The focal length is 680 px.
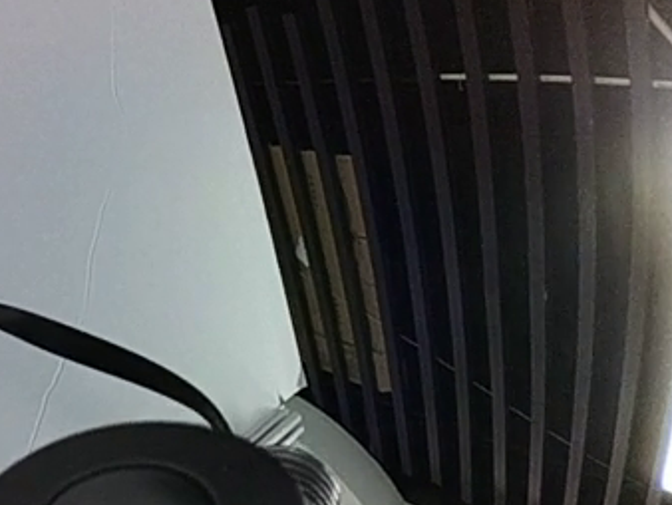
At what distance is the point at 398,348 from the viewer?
249.8 centimetres

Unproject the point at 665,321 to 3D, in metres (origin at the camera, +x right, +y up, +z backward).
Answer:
(0.950, -0.181, -1.793)

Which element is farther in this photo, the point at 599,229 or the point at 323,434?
the point at 323,434

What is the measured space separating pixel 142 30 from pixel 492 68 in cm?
136.6

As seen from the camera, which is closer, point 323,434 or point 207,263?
point 207,263

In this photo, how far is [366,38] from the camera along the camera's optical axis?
6.517ft

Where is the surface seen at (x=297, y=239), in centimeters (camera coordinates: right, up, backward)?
(-14.7, 4.9, -256.0)

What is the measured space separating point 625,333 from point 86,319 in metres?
1.693

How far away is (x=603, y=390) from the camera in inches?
79.65

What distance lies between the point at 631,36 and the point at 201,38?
1.237m

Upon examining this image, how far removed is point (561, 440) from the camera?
2214 millimetres

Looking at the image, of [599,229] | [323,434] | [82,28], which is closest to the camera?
[82,28]

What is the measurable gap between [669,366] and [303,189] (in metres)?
1.379

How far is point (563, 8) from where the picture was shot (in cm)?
159.4

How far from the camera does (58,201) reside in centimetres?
57.2

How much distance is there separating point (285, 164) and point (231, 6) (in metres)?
0.595

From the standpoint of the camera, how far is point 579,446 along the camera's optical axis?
2163 mm

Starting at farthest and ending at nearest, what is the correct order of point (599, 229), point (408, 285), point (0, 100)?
point (408, 285), point (599, 229), point (0, 100)

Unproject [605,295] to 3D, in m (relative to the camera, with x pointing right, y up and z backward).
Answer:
(0.791, -0.115, -1.882)

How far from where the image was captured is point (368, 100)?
2.096 metres

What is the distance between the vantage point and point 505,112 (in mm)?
1836

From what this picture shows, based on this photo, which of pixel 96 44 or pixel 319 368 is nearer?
pixel 96 44

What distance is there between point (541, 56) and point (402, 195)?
676mm
